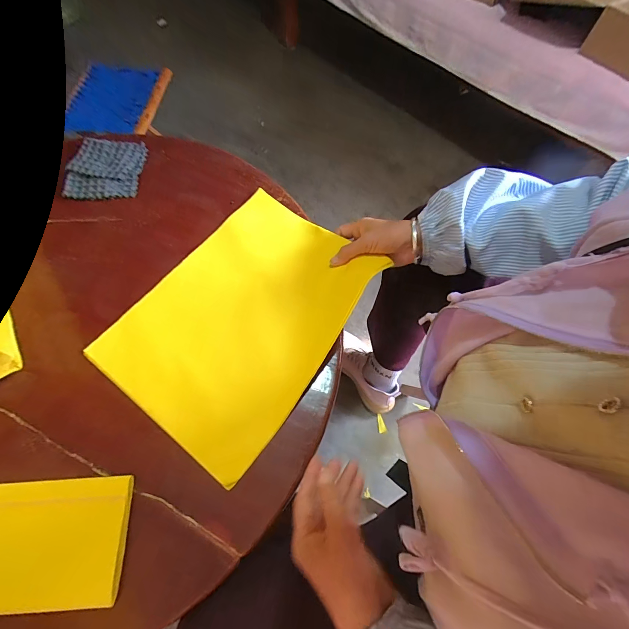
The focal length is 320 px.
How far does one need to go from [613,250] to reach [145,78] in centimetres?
133.9

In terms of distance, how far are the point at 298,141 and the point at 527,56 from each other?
83.2 centimetres

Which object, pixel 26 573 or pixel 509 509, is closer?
pixel 509 509

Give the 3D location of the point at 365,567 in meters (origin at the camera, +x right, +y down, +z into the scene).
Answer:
(0.043, 0.212, 0.270)

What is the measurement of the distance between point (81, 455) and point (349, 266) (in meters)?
0.411

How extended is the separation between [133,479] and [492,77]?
1305 mm

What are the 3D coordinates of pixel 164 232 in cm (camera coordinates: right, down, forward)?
(-23.6, -12.9, 50.7)

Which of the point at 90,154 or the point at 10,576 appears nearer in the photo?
the point at 10,576

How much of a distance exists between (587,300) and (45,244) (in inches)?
26.77

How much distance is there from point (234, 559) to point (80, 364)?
0.311 meters

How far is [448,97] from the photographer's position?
3.830ft

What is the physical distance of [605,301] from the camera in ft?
0.643

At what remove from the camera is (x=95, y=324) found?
453mm

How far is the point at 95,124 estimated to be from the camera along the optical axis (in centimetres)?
91.8

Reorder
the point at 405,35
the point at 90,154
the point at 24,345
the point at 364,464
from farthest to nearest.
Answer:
1. the point at 405,35
2. the point at 364,464
3. the point at 90,154
4. the point at 24,345

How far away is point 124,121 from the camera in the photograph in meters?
0.926

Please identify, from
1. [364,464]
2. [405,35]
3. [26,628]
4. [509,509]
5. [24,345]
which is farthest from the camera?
[405,35]

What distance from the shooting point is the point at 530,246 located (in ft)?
1.179

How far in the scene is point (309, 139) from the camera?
4.427ft

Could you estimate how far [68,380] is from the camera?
1.387 feet

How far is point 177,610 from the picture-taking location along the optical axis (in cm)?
32.8

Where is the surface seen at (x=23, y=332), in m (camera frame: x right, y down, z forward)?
(-0.408, 0.025, 0.452)

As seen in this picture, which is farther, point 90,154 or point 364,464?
point 364,464
